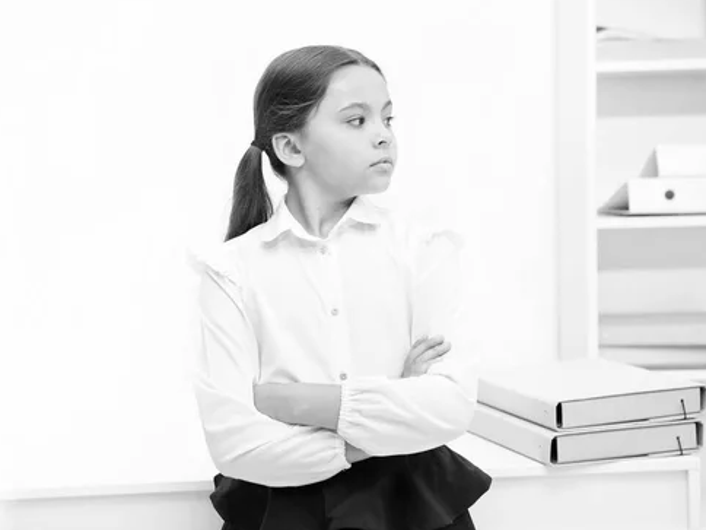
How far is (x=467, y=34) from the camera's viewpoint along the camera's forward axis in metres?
2.22

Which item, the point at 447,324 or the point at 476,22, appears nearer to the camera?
the point at 447,324

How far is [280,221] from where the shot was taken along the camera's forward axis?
139 cm

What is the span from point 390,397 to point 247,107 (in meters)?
1.06

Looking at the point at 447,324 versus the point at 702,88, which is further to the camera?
the point at 702,88

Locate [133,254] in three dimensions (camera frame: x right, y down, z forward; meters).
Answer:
(-0.48, -0.02, 2.18)

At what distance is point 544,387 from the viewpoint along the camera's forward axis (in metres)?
1.67

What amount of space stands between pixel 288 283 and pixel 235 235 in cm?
14

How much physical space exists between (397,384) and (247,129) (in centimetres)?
103

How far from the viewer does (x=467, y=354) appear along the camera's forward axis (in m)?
1.38

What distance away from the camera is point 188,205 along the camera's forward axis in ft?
7.17

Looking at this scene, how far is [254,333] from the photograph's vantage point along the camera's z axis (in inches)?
54.3

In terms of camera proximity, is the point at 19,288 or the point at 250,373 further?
the point at 19,288

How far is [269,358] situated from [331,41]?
1.02 meters

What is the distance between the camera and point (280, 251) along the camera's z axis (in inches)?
54.7

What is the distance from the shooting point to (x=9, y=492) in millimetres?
1492

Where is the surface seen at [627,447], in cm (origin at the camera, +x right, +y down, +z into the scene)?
(43, 29, 159)

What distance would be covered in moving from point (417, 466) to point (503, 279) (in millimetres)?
952

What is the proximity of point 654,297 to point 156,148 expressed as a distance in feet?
4.03

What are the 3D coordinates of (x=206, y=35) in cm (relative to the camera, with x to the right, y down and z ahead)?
(-32, -50, 216)

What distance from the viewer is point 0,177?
7.00 feet
